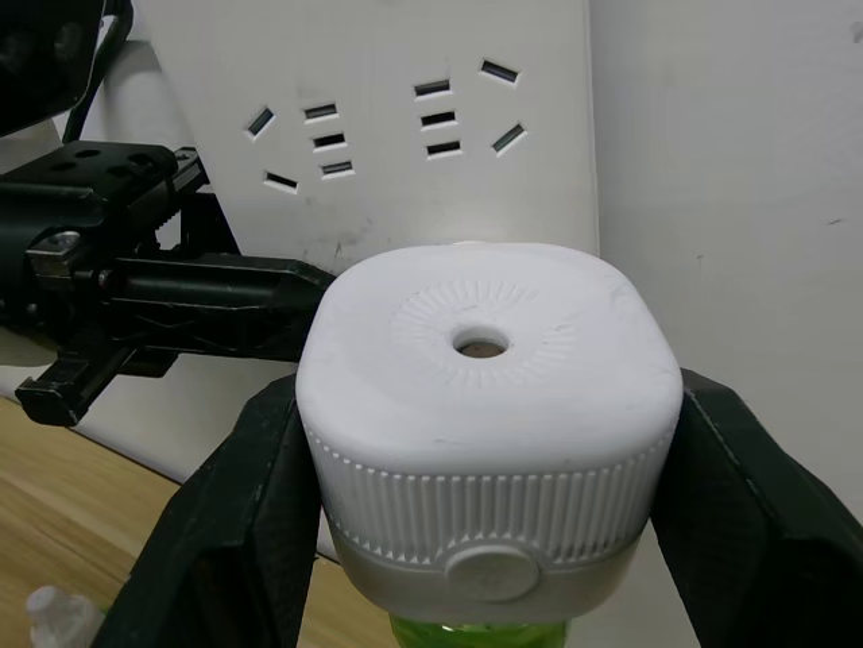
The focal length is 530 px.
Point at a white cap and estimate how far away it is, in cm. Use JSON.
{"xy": [490, 390], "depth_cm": 7.2}
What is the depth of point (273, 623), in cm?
6.4
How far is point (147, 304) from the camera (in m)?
0.121
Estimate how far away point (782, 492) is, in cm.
6.1
